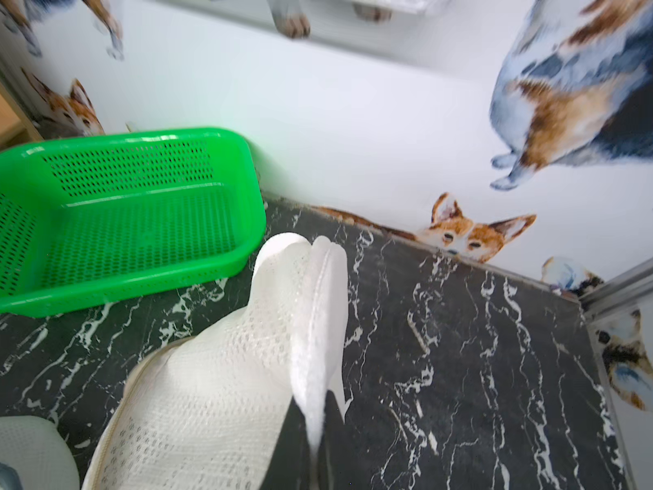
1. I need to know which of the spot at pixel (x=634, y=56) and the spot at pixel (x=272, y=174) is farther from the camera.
the spot at pixel (x=272, y=174)
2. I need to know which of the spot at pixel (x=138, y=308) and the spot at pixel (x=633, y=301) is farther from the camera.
the spot at pixel (x=633, y=301)
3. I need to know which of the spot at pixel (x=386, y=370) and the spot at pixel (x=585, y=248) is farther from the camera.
the spot at pixel (x=585, y=248)
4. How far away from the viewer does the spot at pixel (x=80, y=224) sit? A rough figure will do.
442 millimeters
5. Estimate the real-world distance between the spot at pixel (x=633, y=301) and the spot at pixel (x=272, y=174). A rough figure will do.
621 millimeters
